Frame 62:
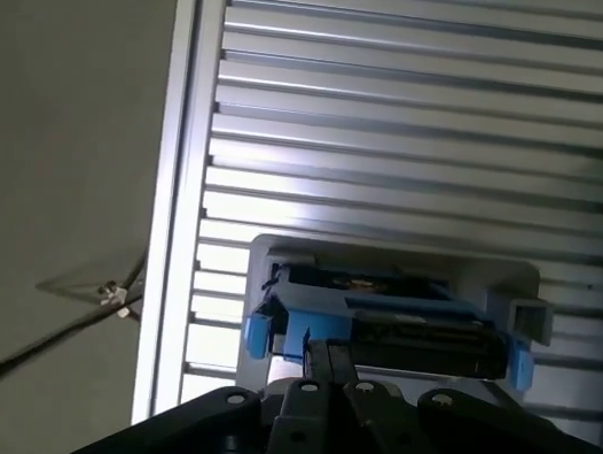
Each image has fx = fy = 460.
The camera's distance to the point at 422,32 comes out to 33.9 centimeters.
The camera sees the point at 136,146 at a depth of 109.1 centimeters.
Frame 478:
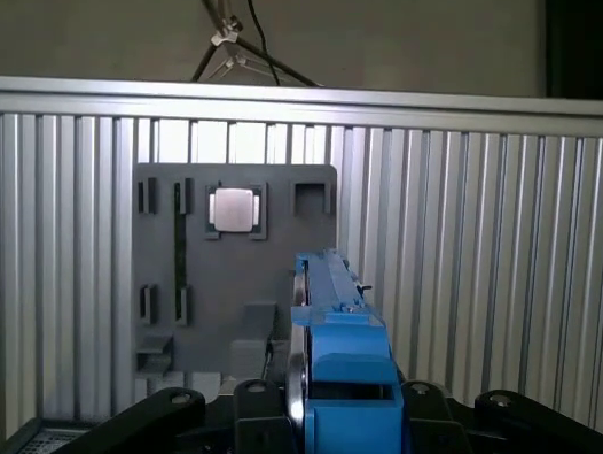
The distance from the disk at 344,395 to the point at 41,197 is 44.9 centimeters.
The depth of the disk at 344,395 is 11.3 centimeters.
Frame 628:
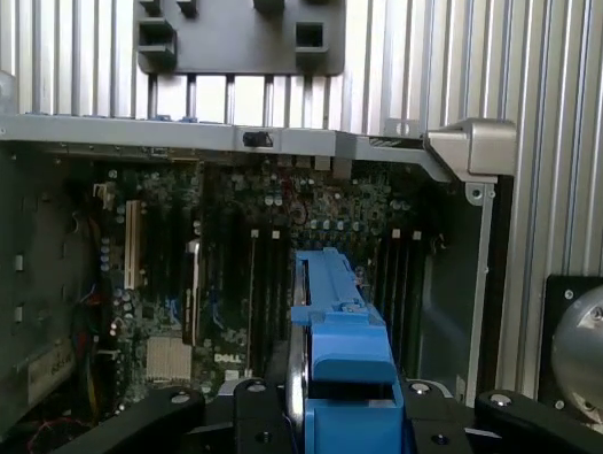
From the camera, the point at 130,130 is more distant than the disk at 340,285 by 13.8 centimeters.
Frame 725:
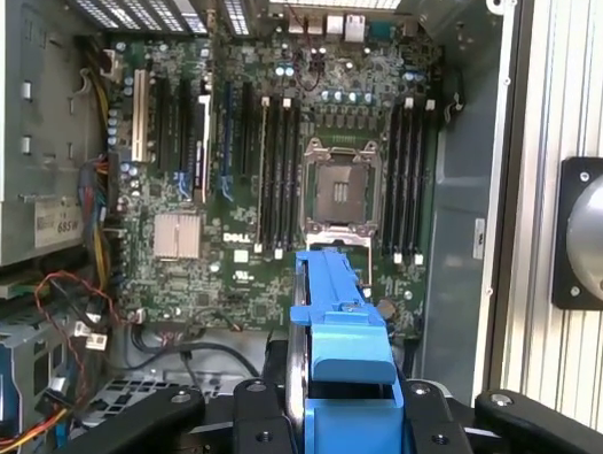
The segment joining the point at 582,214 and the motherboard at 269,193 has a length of 32.0 centimeters.
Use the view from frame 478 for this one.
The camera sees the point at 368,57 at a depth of 127.8 centimeters.
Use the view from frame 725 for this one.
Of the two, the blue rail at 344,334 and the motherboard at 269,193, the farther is the motherboard.
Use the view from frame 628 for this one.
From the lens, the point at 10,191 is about 31.1 centimeters away.
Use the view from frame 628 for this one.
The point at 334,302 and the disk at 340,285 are 2.1 centimeters apart.
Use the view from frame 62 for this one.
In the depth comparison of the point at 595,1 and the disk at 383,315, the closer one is the disk at 383,315.
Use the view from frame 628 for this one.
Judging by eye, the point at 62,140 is 29.0 centimeters from the camera.
